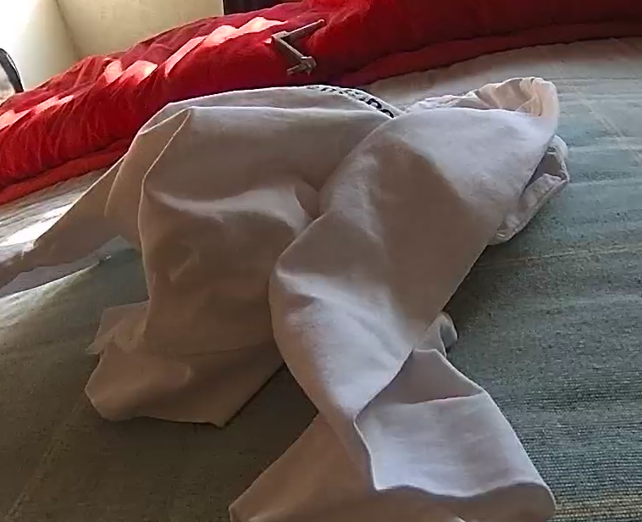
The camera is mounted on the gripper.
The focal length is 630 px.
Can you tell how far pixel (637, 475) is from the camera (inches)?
6.7
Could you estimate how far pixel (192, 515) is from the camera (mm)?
218
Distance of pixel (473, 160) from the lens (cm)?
28.6
